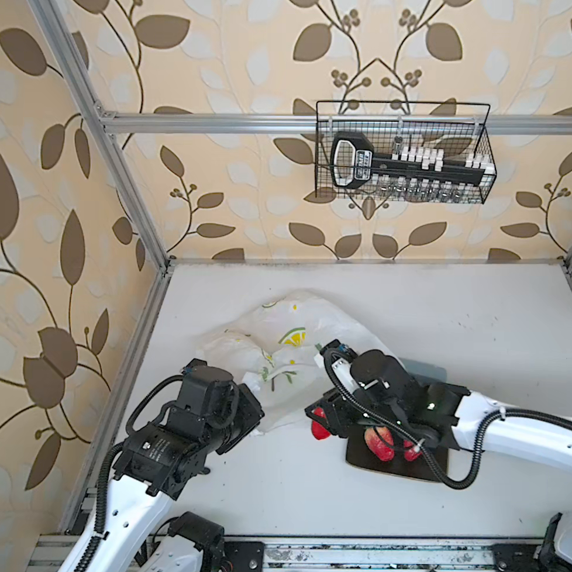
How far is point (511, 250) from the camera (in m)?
1.233
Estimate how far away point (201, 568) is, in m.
0.645
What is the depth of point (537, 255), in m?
1.254
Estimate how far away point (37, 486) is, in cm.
78.3
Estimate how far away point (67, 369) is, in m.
0.865
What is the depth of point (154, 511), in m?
0.470
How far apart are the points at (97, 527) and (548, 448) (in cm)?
48.9
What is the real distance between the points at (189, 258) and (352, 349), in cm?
77.6
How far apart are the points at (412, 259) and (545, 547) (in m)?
0.791
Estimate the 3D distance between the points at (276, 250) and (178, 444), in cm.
79.4
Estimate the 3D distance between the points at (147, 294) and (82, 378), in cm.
36.1
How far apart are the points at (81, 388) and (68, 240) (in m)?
0.307
